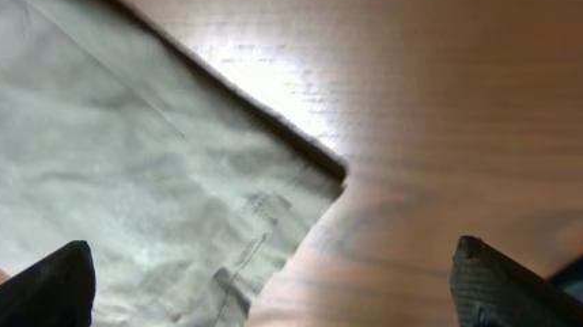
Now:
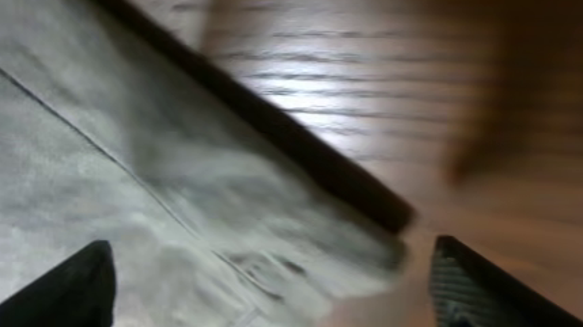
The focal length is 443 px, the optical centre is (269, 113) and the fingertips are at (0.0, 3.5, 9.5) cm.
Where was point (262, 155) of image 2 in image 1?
[266, 134]
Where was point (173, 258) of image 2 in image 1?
[213, 204]
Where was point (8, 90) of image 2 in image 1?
[140, 105]
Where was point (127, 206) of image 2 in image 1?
[190, 169]
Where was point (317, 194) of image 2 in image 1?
[294, 153]
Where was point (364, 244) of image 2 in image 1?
[318, 180]
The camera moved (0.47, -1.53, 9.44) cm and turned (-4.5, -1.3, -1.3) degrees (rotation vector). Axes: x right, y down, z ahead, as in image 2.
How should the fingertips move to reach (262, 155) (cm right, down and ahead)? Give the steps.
Match in image 1: (266, 134)
Lens distortion: small
Without the rotation = (266, 134) rotated by (4.5, 1.3, 1.3) degrees = (276, 99)
Shift in y = 99 - 155 = -56 px
Pixels from centre = 99 - 113 = -14 px
Depth = (focal length * move down - pixels from centre * move ahead) / shift = (443 * (-1.53) - (-14) * 9.44) / (-56) = (-677.79 - (-132.16)) / (-56) = -545.63 / (-56) = 9.7 cm
Right of the camera = (x - centre x) * depth / focal length = (262 - 269) * 9.7 / 443 = -0.2 cm
Down from the camera = (y - centre y) * depth / focal length = (155 - 113) * 9.7 / 443 = 0.9 cm
From the fingertips = (right, down, depth) - fingertips = (-0.2, 0.9, 9.7) - (0.0, 3.5, 9.5) = (-0.2, -2.6, 0.2) cm
Between the fingers? no
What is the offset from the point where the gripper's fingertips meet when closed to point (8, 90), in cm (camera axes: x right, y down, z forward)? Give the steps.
Match in image 1: (140, 105)
Lens distortion: small
Without the rotation = (140, 105) rotated by (4.5, 1.3, 1.3) degrees = (151, 67)
Shift in x = 151 - 8 = 143 px
Pixels from centre = 151 - 269 = -118 px
Depth = (focal length * move right - pixels from centre * move ahead) / shift = (443 * 0.47 - (-118) * 9.44) / 143 = (208.21 - (-1113.92)) / 143 = 1322.13 / 143 = 9.2 cm
Right of the camera = (x - centre x) * depth / focal length = (8 - 269) * 9.2 / 443 = -5.4 cm
Down from the camera = (y - centre y) * depth / focal length = (90 - 113) * 9.2 / 443 = -0.5 cm
From the fingertips = (right, down, depth) - fingertips = (-5.4, -0.5, 9.2) - (0.0, 3.5, 9.5) = (-5.4, -4.0, -0.3) cm
Between the fingers? no
